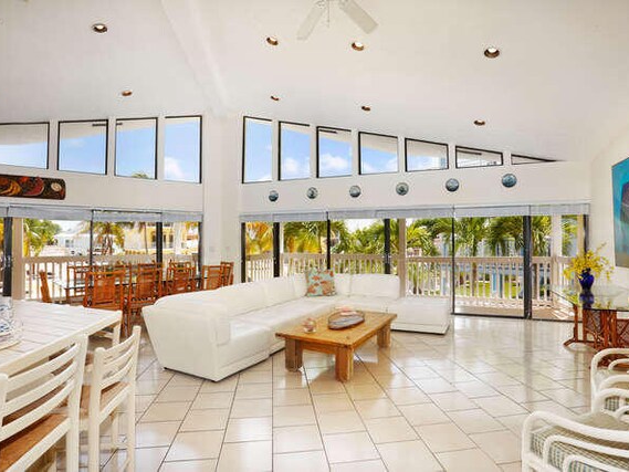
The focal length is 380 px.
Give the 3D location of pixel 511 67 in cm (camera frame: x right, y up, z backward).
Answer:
(199, 170, -379)

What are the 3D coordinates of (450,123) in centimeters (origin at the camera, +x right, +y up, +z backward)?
(205, 170, -568)

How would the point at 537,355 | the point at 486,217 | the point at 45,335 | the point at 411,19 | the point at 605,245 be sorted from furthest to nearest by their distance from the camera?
1. the point at 486,217
2. the point at 605,245
3. the point at 537,355
4. the point at 411,19
5. the point at 45,335

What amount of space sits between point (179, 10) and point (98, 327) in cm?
377

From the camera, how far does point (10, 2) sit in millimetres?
3734

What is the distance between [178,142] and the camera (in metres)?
8.06

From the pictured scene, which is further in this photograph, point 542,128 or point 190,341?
point 542,128

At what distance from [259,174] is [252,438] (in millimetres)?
6415

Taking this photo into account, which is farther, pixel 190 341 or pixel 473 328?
pixel 473 328

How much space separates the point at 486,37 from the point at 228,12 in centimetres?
272

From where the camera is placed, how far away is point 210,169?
26.8 feet

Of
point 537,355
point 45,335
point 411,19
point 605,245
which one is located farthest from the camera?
point 605,245

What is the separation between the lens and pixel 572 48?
128 inches

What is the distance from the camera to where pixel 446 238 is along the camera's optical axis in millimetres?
7261

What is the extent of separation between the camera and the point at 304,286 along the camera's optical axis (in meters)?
6.20

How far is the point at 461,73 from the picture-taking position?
13.5 ft

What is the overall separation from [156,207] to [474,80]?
20.1ft

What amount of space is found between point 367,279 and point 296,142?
351cm

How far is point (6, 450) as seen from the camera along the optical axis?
1.48 m

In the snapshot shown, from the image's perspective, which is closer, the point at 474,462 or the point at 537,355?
the point at 474,462

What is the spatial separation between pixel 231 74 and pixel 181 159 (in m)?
2.70

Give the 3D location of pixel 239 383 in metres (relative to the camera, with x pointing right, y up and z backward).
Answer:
(-0.70, -1.38, -3.59)

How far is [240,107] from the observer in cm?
774
